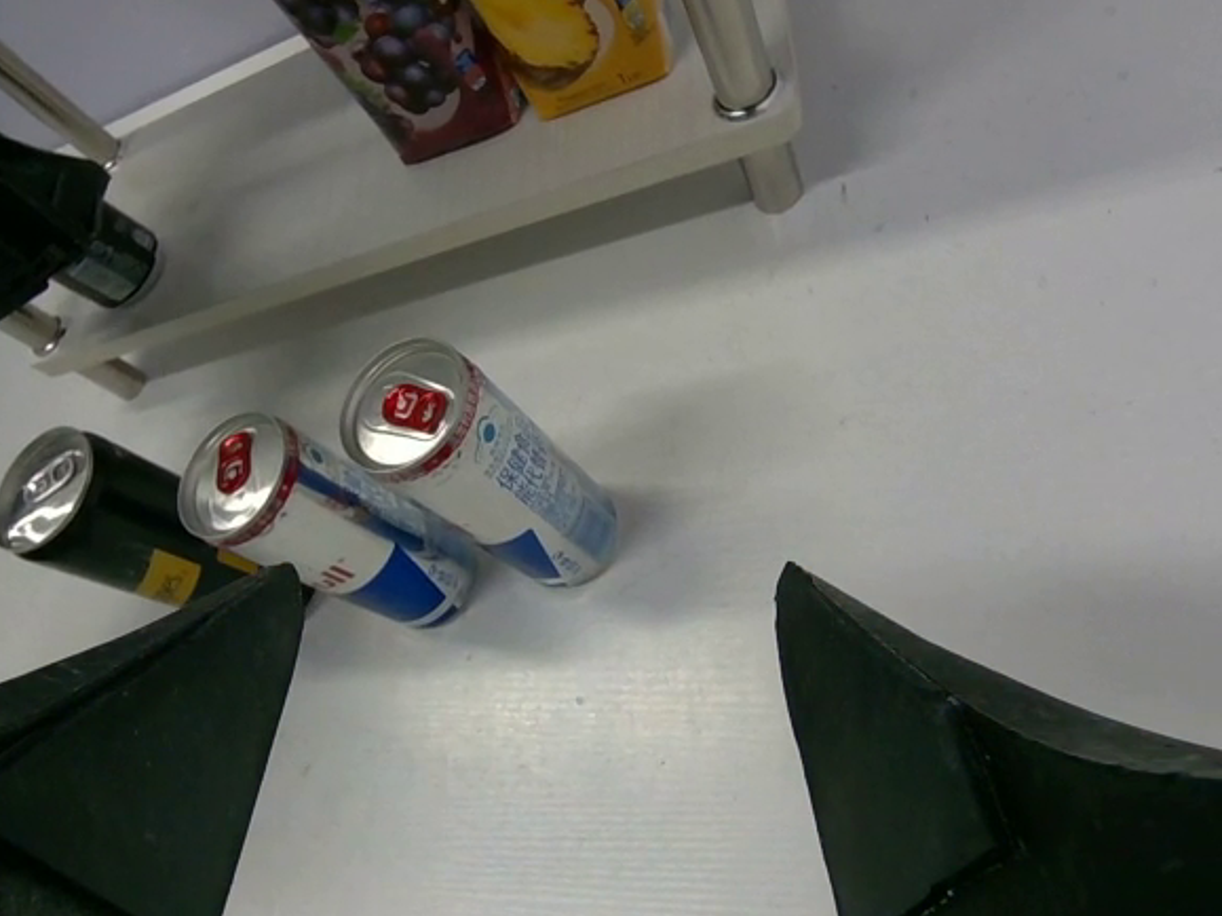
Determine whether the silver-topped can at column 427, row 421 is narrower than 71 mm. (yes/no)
yes
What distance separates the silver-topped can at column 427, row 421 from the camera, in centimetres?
The estimated depth of the silver-topped can at column 427, row 421 from the camera is 27.0 cm.
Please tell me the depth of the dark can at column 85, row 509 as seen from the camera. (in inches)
The dark can at column 85, row 509 is at a depth of 12.6 in.
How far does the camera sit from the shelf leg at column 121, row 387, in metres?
The estimated depth of the shelf leg at column 121, row 387 from the camera is 0.577 m.
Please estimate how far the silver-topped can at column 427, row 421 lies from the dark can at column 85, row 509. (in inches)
In the real scene, the silver-topped can at column 427, row 421 and the dark can at column 85, row 509 are separated by 6.0 in, point to point.
